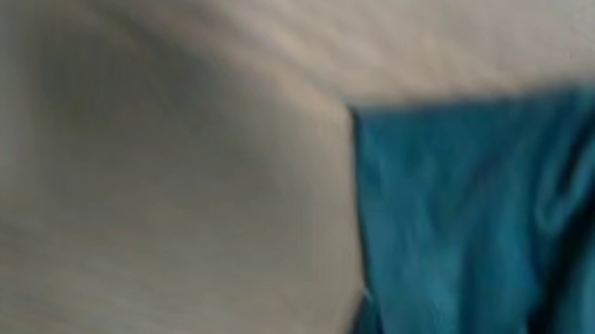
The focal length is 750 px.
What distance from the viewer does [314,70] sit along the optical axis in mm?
297

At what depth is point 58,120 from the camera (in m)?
0.248

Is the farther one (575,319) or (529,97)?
(529,97)

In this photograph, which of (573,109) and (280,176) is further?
(573,109)

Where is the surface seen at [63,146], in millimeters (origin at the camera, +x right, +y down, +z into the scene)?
(-77, -7, 246)

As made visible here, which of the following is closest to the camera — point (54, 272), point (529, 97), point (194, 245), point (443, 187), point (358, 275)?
point (54, 272)

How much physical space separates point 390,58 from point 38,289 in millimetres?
168

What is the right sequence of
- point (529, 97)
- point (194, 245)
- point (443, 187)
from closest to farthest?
point (194, 245), point (443, 187), point (529, 97)

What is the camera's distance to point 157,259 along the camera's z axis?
249 mm

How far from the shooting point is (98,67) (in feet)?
0.850

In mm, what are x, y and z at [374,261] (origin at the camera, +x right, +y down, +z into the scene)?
(29, 36, 285)

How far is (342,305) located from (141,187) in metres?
0.084

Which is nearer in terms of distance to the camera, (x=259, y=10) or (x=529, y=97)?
(x=259, y=10)

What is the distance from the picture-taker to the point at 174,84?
270 mm

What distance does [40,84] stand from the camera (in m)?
0.249

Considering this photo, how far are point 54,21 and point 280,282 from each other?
0.118m

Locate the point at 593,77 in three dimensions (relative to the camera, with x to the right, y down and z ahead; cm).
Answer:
(14.0, -4.2, 36.6)

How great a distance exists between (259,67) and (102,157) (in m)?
0.071

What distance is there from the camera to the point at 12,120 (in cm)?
24.1

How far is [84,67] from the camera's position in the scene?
0.843 feet

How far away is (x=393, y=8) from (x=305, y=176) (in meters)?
0.088

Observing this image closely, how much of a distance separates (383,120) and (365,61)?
26 mm

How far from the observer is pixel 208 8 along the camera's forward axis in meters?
0.285
